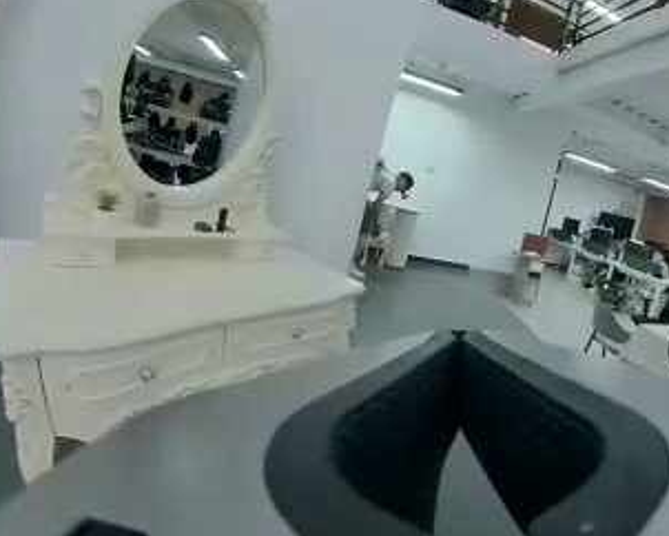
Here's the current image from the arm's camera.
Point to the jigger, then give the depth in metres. Jigger not found.
